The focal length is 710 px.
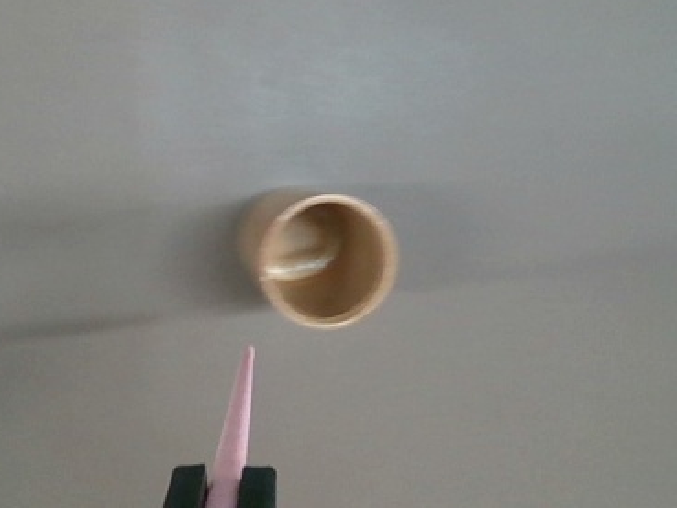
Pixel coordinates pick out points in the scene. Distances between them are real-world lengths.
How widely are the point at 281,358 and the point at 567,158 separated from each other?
0.275 meters

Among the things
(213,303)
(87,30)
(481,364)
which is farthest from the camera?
(481,364)

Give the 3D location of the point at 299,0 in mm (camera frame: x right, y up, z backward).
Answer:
(-29, 184, -514)

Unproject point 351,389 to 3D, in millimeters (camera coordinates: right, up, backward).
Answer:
(9, -108, -572)

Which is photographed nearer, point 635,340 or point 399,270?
point 399,270

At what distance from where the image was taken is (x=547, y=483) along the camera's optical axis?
2.044ft

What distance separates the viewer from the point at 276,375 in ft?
1.827

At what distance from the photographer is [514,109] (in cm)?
56.2

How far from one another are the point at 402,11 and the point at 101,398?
1.214 feet

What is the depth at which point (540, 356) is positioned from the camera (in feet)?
1.973

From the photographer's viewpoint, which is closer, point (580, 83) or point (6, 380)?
point (6, 380)

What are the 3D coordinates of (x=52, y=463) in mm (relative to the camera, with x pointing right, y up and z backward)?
(-221, -162, -530)

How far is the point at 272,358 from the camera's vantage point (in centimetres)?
55.4

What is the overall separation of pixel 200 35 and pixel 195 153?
0.277 feet

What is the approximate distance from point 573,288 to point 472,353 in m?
0.098

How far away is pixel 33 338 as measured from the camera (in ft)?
1.680

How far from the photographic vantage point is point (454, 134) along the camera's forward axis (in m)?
0.555

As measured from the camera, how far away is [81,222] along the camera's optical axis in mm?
506

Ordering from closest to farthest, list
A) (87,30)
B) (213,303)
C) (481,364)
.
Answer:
(87,30), (213,303), (481,364)

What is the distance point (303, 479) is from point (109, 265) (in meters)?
0.233

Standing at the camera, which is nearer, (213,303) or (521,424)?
(213,303)

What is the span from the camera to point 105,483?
0.542 meters

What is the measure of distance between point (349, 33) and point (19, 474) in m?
0.418
